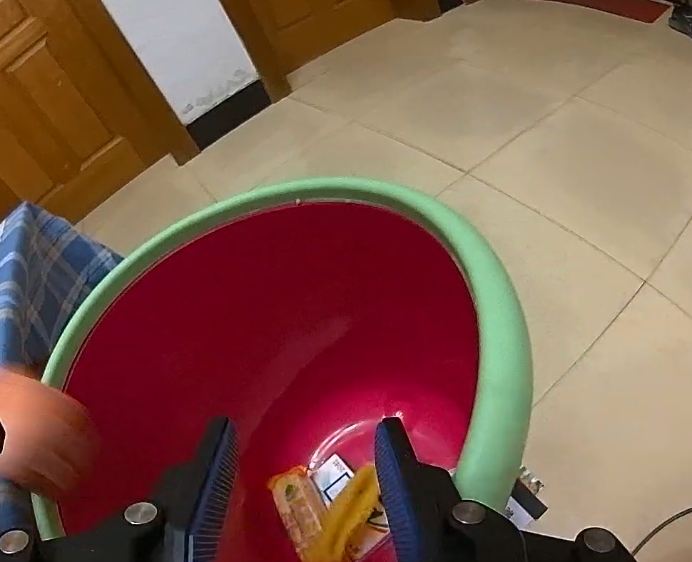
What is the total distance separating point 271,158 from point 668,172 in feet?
3.749

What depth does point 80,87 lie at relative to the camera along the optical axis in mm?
1353

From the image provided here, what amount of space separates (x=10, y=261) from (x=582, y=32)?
191.9 centimetres

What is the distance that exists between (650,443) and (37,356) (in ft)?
2.452

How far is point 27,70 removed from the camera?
119.4cm

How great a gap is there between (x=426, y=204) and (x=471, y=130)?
1073 mm

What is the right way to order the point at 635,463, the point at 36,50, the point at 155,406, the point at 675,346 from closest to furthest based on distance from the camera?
the point at 155,406
the point at 635,463
the point at 675,346
the point at 36,50

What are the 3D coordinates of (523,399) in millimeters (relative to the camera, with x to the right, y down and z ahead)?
(50, 32, 112)

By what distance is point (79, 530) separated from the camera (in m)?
0.163

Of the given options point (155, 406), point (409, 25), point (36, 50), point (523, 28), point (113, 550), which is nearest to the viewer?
point (113, 550)

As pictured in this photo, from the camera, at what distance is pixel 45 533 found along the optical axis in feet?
0.465

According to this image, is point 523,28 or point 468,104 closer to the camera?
point 468,104

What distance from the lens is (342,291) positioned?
27.8 cm

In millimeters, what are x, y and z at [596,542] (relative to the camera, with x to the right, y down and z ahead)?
(49, 48, 63)

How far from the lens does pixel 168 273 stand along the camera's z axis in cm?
25.3

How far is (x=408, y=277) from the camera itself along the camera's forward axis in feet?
0.766

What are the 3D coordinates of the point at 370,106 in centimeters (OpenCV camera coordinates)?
(8.8, -57.5, 137.5)

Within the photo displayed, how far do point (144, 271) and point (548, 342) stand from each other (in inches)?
25.27

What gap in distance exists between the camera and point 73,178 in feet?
4.980

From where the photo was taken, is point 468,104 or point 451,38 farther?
point 451,38

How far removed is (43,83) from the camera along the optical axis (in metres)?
1.259

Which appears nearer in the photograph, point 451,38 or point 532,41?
point 532,41

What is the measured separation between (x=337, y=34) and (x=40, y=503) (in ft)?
6.903
